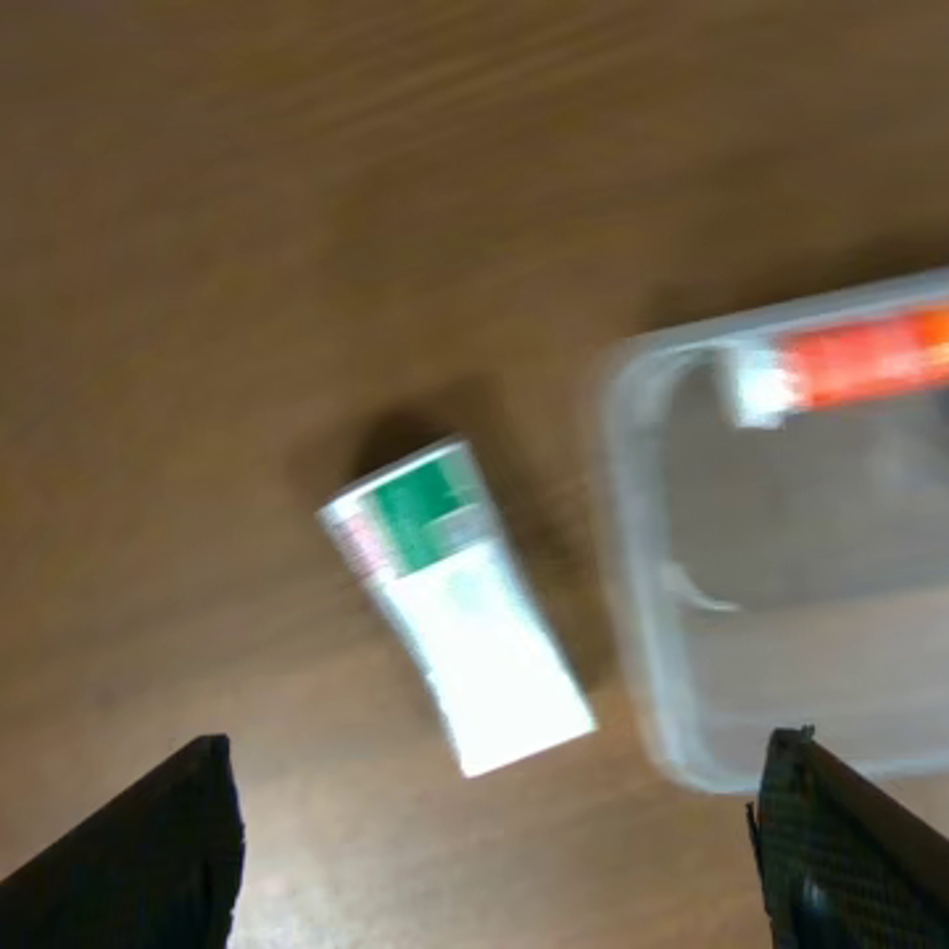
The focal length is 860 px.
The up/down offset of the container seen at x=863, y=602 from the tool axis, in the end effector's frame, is 116 mm down.
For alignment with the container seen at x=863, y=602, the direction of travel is right.
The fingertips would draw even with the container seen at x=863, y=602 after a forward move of 204 mm.
